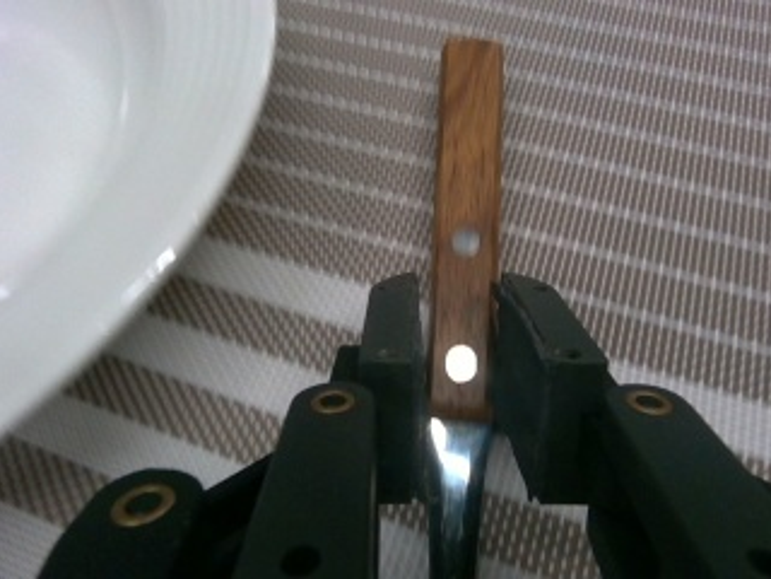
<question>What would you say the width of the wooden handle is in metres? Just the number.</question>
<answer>0.012</answer>
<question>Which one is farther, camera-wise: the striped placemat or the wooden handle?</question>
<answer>striped placemat</answer>
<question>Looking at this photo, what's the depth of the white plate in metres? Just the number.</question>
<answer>0.141</answer>
